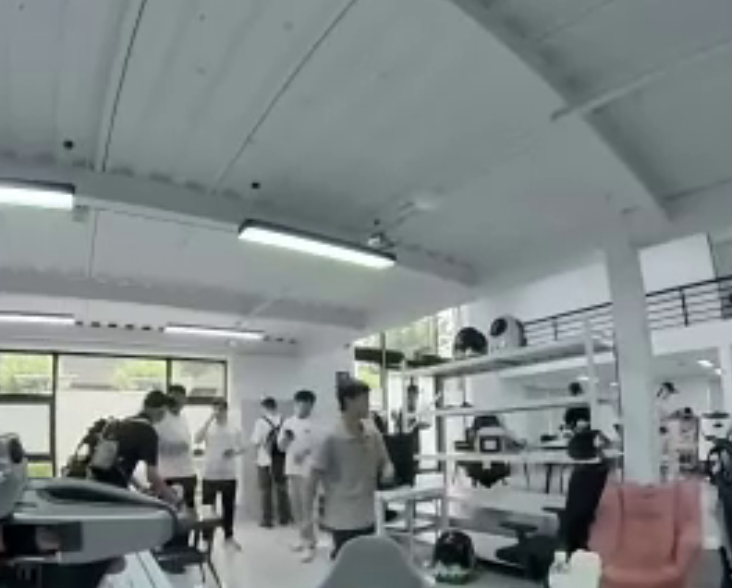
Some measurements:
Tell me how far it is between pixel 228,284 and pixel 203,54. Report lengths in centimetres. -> 308.2 cm
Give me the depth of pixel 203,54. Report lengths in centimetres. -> 183.2 cm
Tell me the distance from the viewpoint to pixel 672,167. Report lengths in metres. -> 2.538 m
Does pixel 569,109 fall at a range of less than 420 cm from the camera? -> yes
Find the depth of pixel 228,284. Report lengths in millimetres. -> 4645 mm
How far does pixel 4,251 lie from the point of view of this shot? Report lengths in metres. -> 3.185 m
